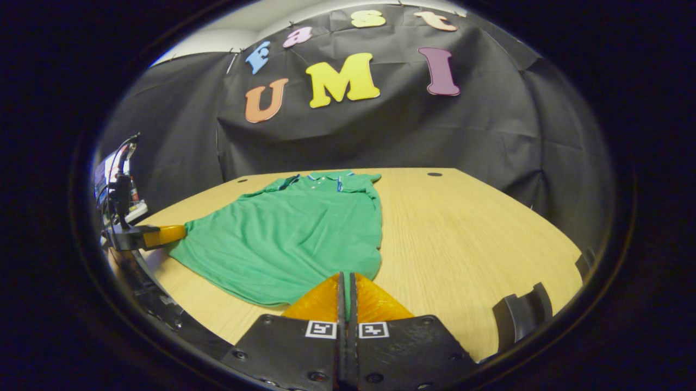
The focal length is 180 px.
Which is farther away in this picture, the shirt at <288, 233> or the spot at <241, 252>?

the shirt at <288, 233>

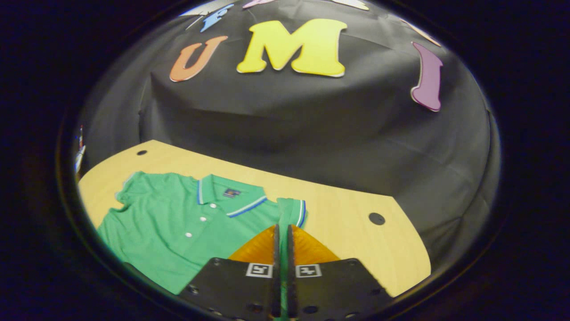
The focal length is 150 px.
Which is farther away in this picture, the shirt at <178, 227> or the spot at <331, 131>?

the spot at <331, 131>

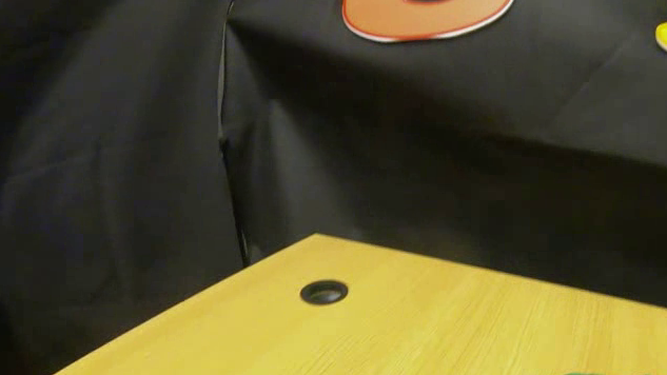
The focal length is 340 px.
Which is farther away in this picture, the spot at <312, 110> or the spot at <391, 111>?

the spot at <312, 110>

